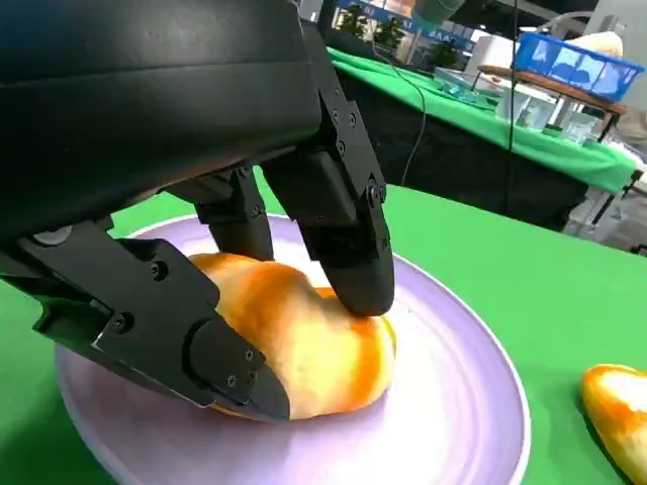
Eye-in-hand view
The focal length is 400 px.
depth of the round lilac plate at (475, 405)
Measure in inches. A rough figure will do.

7

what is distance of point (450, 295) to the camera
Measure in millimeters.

233

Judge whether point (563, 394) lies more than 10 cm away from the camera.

yes

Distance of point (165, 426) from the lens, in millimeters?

134

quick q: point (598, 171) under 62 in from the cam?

yes

